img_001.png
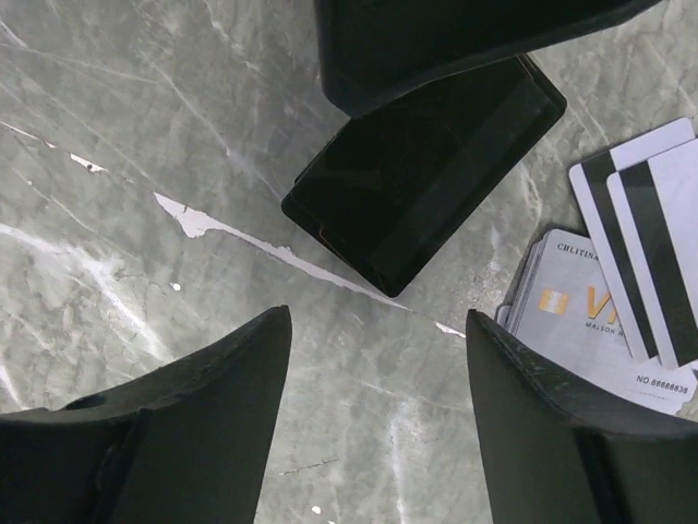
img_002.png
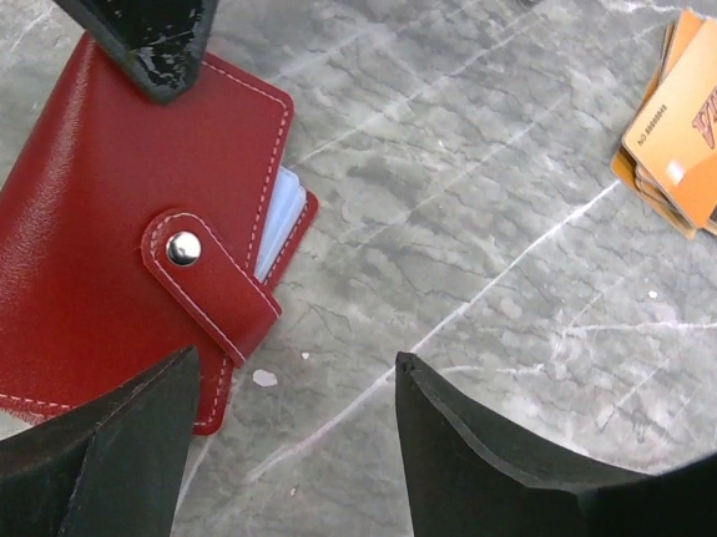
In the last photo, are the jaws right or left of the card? left
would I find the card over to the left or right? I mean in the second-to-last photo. right
